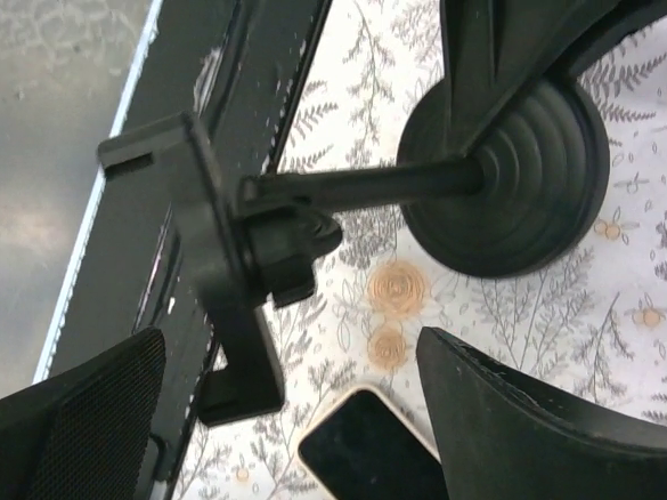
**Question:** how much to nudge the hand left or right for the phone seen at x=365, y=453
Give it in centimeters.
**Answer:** Right: 4.9 centimeters.

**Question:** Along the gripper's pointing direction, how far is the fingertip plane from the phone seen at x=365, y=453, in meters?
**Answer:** Around 0.041 meters.

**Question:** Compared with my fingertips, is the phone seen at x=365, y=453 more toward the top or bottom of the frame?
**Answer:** Bottom.

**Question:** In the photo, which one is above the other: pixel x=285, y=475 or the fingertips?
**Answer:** The fingertips.

